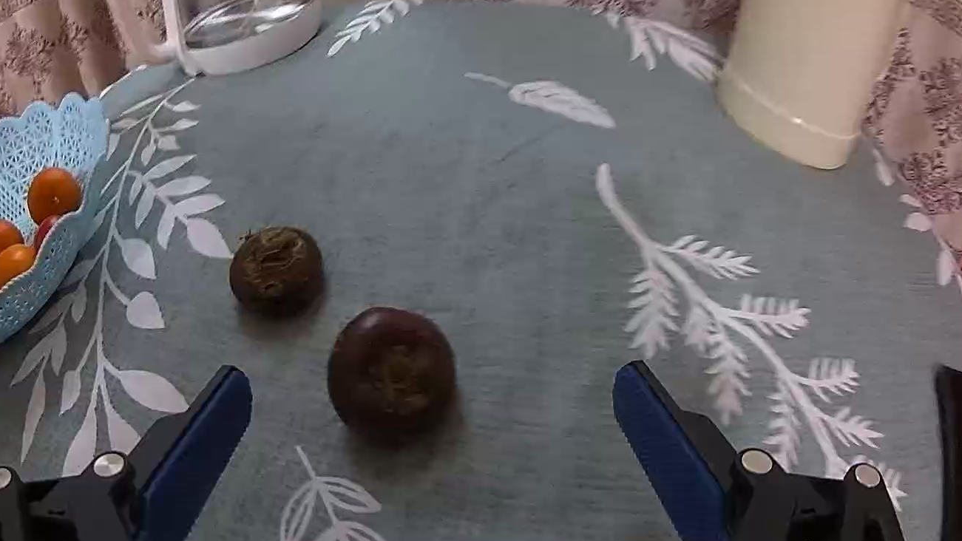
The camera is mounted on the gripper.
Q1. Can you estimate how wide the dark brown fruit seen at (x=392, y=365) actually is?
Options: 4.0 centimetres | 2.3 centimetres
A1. 4.0 centimetres

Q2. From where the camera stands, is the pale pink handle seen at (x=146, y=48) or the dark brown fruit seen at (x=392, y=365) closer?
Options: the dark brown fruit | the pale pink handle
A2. the dark brown fruit

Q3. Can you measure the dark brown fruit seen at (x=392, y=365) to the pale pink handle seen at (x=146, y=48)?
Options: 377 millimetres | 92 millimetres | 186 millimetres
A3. 377 millimetres

